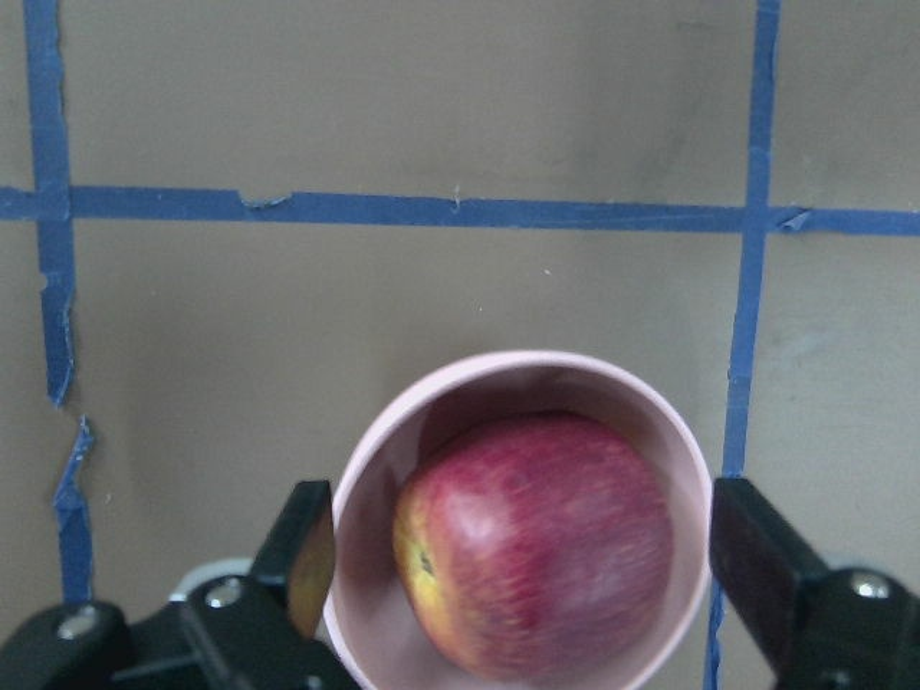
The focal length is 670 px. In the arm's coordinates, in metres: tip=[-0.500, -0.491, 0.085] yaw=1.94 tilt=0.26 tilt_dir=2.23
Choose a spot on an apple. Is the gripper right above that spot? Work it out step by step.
Apple: pixel (535, 538)
Going straight down, the gripper lands at: (485, 463)
Error right in the image ≈ 0.009 m
Error up in the image ≈ -0.018 m
Image right, in the arm's axes = (cos(yaw), sin(yaw)) = (cos(1.94), sin(1.94)) = (-0.361, 0.933)
Image up, in the arm's axes = (-sin(yaw), cos(yaw)) = (-0.933, -0.361)
Move = error right · image right + error up · image up = 0.009 · (-0.361, 0.933) + (-0.018) · (-0.933, -0.361) = (0.014, 0.015) m
Goal = tip + move = (-0.500, -0.491) + (0.014, 0.015) = (-0.486, -0.476) m
Length of the move = √(0.014² + 0.015²) = 0.021 m
Lined up (within 0.02 m)? 0.021 ≥ 0.02, so no
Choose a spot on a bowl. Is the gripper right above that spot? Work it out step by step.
Bowl: pixel (378, 638)
Going straight down, the gripper lands at: (485, 463)
Error right in the image ≈ -0.031 m
Error up in the image ≈ -0.053 m
Image right, in the arm's axes = (cos(yaw), sin(yaw)) = (cos(1.94), sin(1.94)) = (-0.361, 0.933)
Image up, in the arm's axes = (-sin(yaw), cos(yaw)) = (-0.933, -0.361)
Move = error right · image right + error up · image up = -0.031 · (-0.361, 0.933) + (-0.053) · (-0.933, -0.361) = (0.061, -0.010) m
Goal = tip + move = (-0.500, -0.491) + (0.061, -0.010) = (-0.439, -0.501) m
Length of the move = √(0.061² + (-0.010)²) = 0.062 m
Lined up (within 0.02 m)? 0.062 ≥ 0.02, so no
